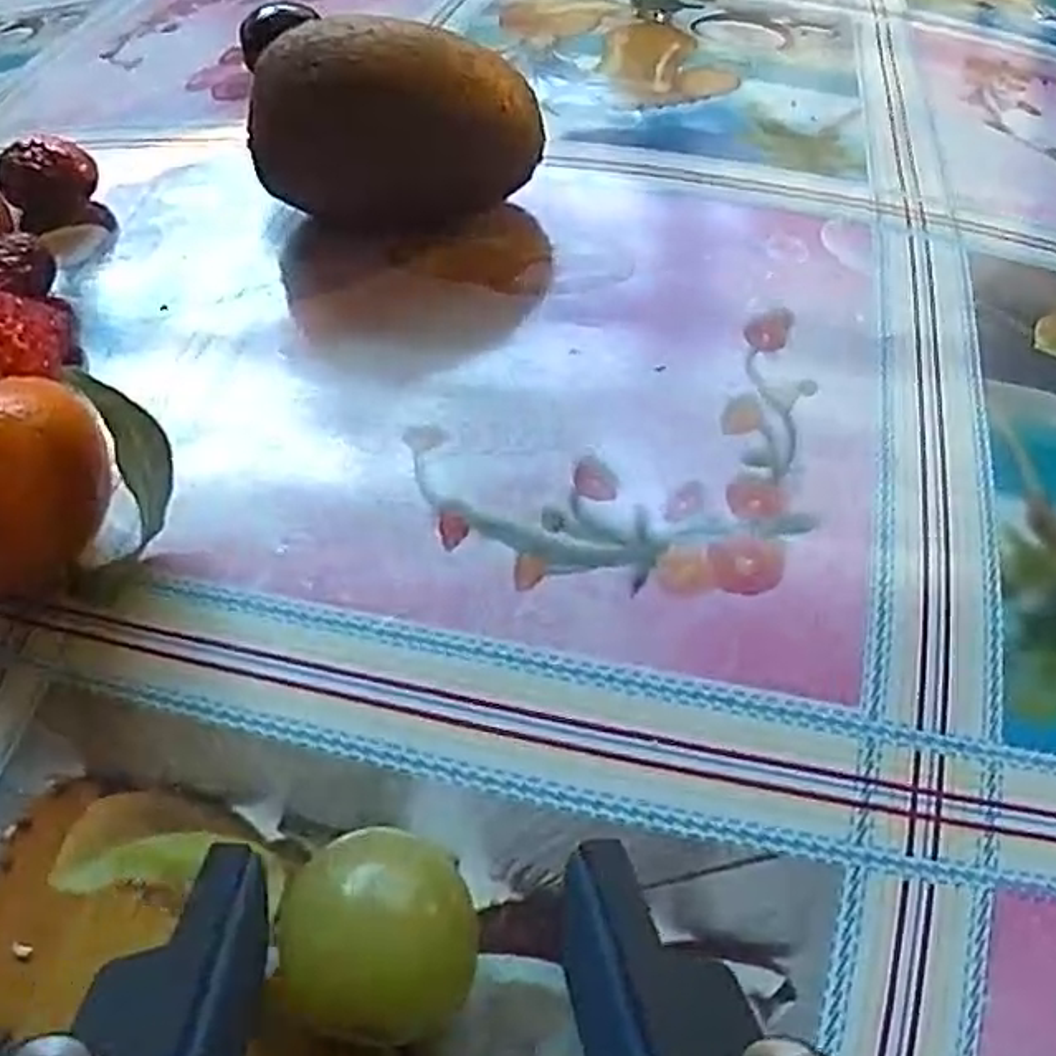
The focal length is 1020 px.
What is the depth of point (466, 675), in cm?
14.5
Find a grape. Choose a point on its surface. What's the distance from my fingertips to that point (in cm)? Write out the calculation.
Where the fingertips would meet: pixel (416, 901), depth ≈ 12.9 cm
Grape: pixel (375, 934), depth ≈ 10.6 cm
Ahead = object depth - fingertip depth = 10.6 - 12.9 = -2.3 cm
Right of the fingertips ≈ -0.5 cm
Down from the fingertips ≈ -0.3 cm
Total distance = √(ahead² + right² + down²) = √((-2.3)² + (-0.5)² + (-0.3)²) = 2.4 cm
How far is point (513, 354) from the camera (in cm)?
18.4
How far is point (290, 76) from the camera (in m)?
0.187
